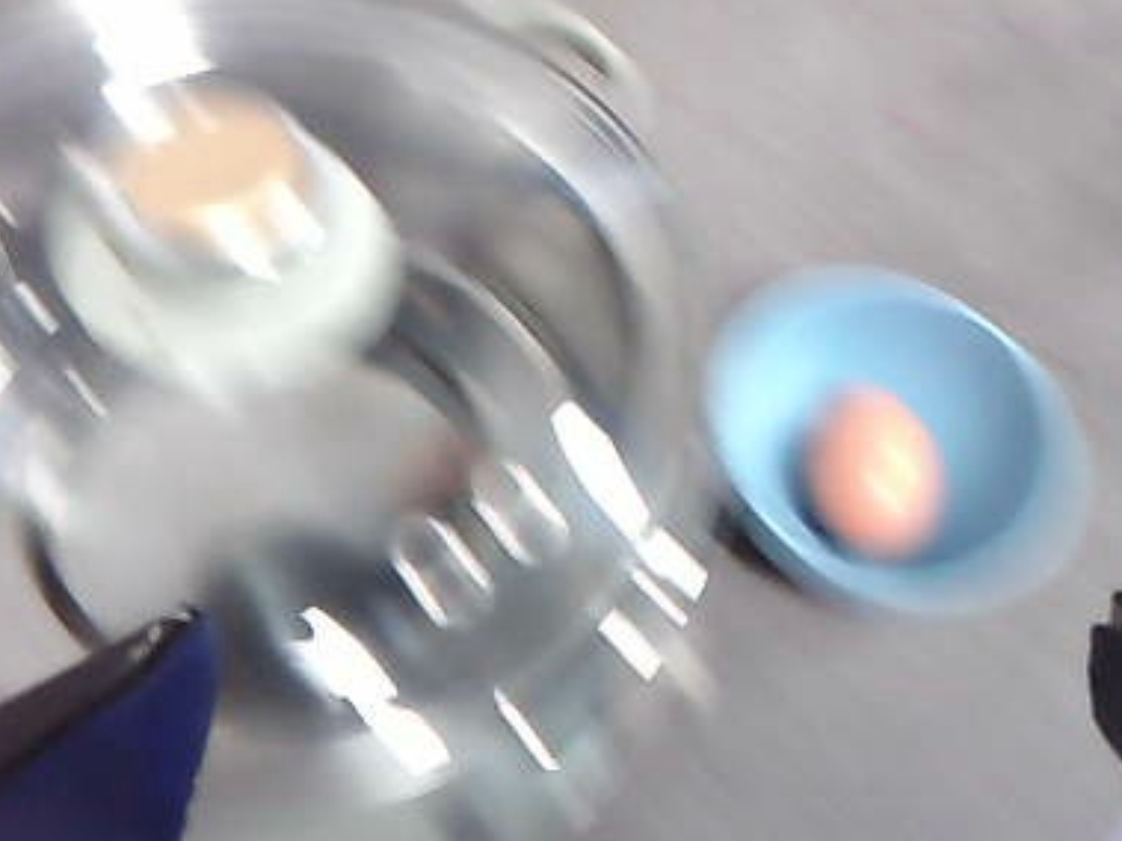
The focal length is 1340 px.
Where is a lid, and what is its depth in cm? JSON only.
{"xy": [226, 374], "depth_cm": 30.3}
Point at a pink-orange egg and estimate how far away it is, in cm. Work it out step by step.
Location: (874, 469)
Edge pixels: (817, 421), (930, 534)
Size in the image = sqrt((930 - 817)**2 + (534 - 421)**2) = 160 px
Real size ~ 5.5 cm
Distance = focal length * real size / size in the image = 1340 * 5.5 / 160 = 46.1 cm
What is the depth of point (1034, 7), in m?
0.64
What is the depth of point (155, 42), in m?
0.38
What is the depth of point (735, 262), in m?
0.54
